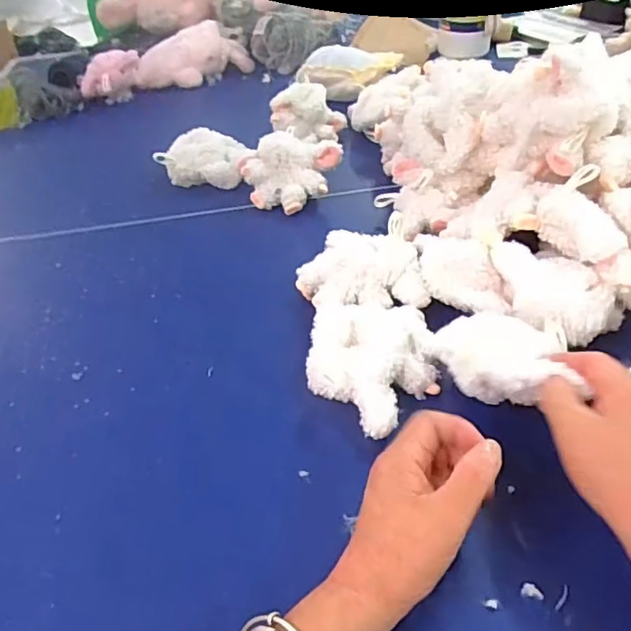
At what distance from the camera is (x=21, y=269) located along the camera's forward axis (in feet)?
2.17

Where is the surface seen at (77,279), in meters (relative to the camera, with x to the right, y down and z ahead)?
(-0.268, -0.041, 0.638)

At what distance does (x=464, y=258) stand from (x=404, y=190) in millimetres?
155

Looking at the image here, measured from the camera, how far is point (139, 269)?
0.65m

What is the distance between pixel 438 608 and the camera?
35.4 centimetres

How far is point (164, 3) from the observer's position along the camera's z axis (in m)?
1.13

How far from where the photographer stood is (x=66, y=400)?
20.02 inches

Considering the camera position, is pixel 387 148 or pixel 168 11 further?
pixel 168 11

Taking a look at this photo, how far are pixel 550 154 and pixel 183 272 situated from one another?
400mm

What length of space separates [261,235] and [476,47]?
63.0 centimetres

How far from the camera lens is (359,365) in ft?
1.56

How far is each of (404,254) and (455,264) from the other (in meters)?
0.06

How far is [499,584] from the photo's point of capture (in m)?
0.36

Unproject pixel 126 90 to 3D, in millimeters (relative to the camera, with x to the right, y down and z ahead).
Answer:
(-336, -399, 1010)

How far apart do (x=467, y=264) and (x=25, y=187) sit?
66.5 cm

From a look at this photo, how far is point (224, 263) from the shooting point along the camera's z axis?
65.4 centimetres

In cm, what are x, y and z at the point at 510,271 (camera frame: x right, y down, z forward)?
(17.0, -3.9, 49.5)

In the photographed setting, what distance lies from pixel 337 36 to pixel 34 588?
1011mm

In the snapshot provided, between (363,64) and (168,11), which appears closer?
(363,64)

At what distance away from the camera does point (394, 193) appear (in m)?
0.67

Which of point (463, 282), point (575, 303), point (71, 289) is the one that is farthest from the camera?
point (71, 289)

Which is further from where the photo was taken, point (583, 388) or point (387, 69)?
point (387, 69)

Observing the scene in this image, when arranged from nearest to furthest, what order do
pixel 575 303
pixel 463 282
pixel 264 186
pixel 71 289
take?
1. pixel 575 303
2. pixel 463 282
3. pixel 71 289
4. pixel 264 186
